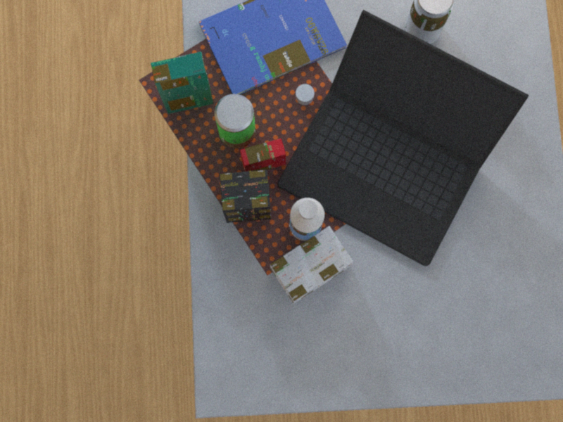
(1) Would you mind estimating how wide the laptop is in m?
Solution: 0.30 metres.
(2) Compute the real length of the box at (311, 264). (Unit: m)
Solution: 0.12 metres.
(3) Width of the box at (311, 264) please. (Unit: m)
Solution: 0.08 metres.
(4) Say the depth of the box at (311, 264). (Unit: m)
Solution: 1.50 metres.
